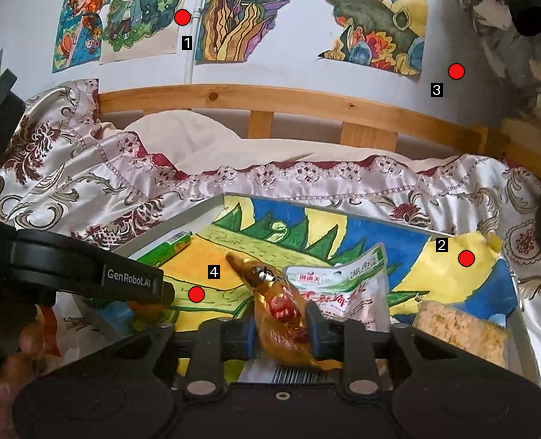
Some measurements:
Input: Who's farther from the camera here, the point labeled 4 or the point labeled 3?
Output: point labeled 3
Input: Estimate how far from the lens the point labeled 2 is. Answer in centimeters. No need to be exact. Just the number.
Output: 24
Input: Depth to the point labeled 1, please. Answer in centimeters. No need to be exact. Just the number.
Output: 52
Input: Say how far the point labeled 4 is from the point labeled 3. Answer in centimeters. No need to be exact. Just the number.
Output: 70
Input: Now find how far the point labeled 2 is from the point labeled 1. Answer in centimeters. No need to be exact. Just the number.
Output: 75
